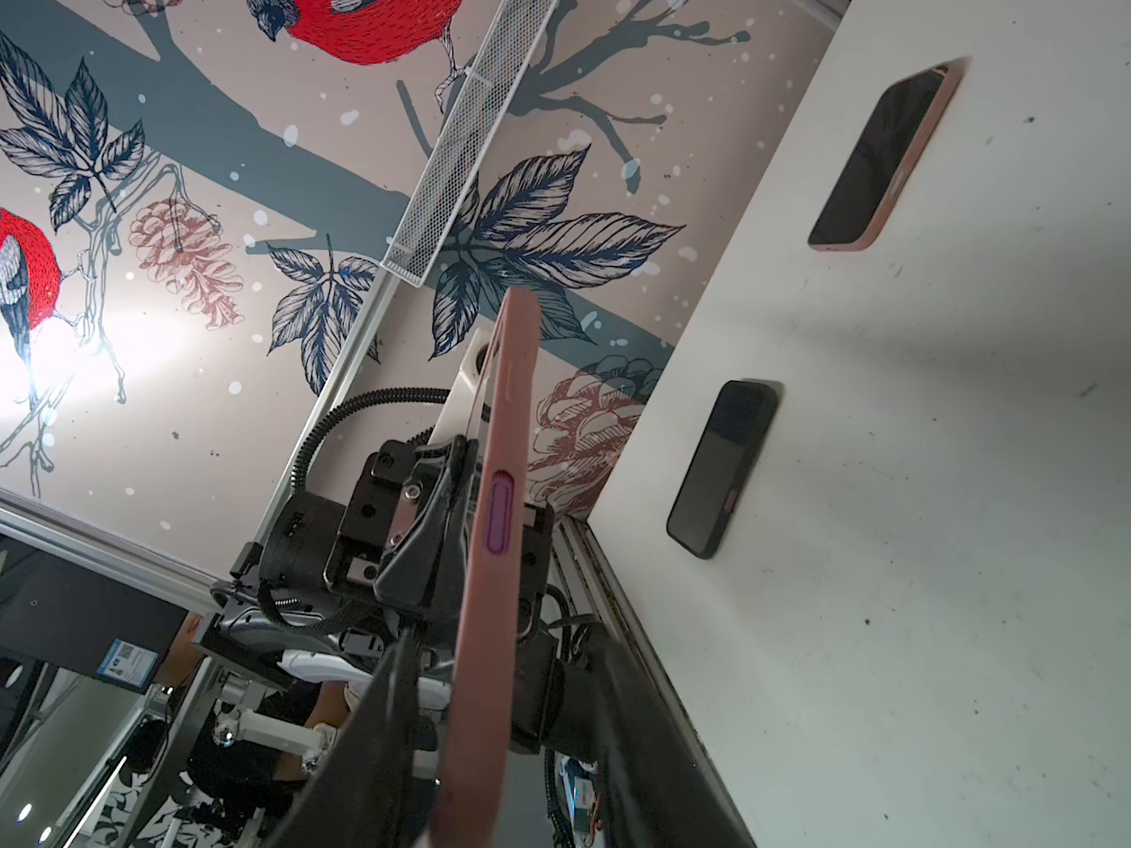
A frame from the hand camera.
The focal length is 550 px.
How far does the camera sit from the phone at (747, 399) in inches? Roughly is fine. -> 19 inches
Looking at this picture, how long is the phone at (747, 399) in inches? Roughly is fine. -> 6 inches
